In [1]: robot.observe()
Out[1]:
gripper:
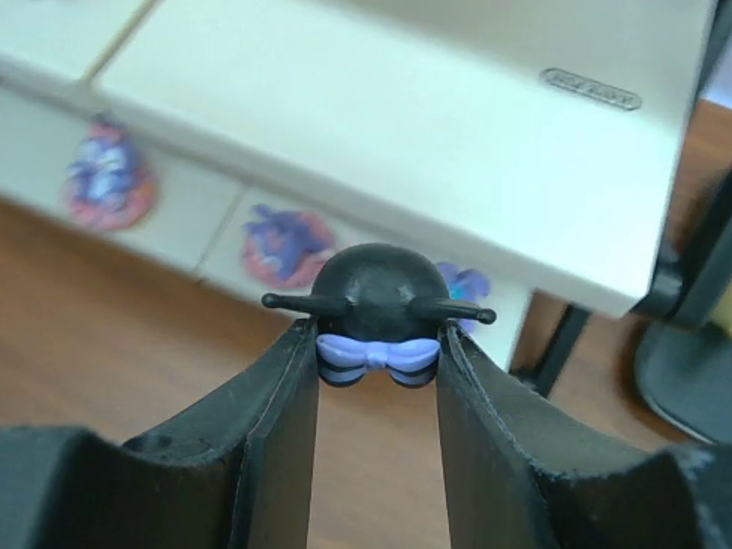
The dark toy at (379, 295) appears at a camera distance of 5 in.
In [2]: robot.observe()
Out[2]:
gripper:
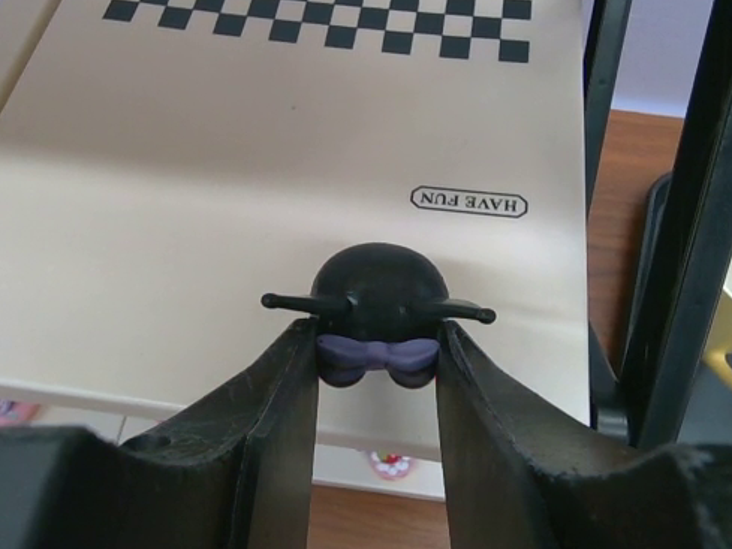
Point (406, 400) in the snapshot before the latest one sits 17 in from the camera.
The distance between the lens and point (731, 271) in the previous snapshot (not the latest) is 8 in.
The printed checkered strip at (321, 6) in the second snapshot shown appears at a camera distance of 10 in.
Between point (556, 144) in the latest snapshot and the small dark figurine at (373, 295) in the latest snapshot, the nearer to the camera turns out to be the small dark figurine at (373, 295) in the latest snapshot.
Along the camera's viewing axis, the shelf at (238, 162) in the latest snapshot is 9 in out.
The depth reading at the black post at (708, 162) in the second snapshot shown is 6 in.
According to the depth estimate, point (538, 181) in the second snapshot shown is 8 in from the camera.
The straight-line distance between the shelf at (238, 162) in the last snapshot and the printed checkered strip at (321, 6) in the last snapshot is 3 in.
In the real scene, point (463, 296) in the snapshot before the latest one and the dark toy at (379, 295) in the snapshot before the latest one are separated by 9 in, point to point.
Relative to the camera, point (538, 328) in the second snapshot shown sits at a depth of 7 in.
